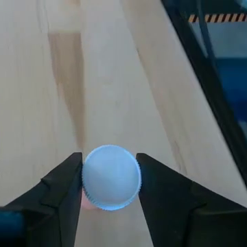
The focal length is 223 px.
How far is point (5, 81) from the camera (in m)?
0.179
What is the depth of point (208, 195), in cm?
6.5
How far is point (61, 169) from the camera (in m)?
0.084
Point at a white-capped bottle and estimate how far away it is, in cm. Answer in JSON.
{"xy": [110, 177], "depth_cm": 9.0}
